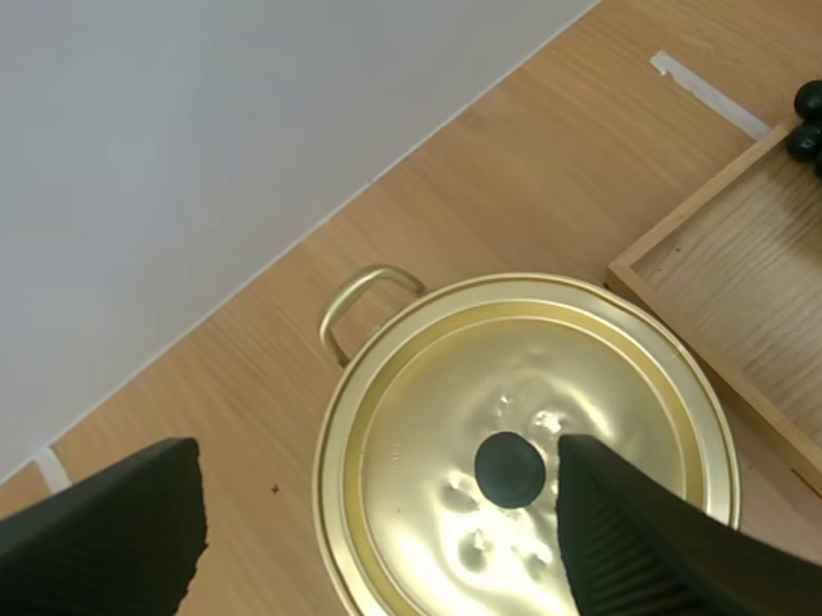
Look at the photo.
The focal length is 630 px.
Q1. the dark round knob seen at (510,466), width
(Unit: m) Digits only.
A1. 0.027

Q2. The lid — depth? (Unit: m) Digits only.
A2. 0.270

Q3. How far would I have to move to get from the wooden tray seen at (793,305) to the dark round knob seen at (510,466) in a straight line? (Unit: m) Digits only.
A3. 0.187

